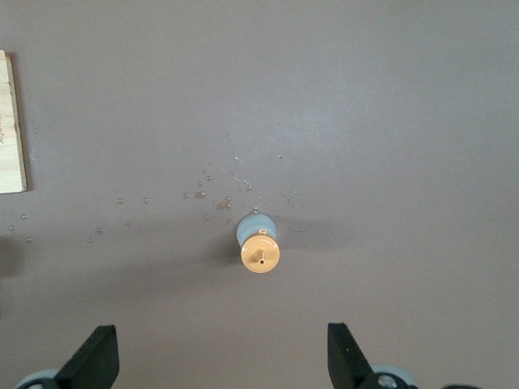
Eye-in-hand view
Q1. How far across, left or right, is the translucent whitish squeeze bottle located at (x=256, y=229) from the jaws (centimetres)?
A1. right by 2.8 centimetres

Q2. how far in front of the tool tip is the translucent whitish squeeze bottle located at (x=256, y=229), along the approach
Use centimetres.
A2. 36.6 centimetres

